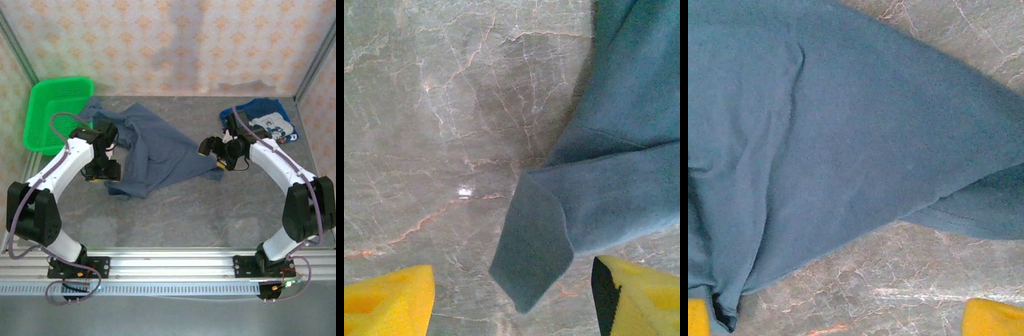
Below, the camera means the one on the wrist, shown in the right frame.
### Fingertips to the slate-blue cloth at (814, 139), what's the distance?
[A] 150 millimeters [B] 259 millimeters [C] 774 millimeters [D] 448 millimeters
A

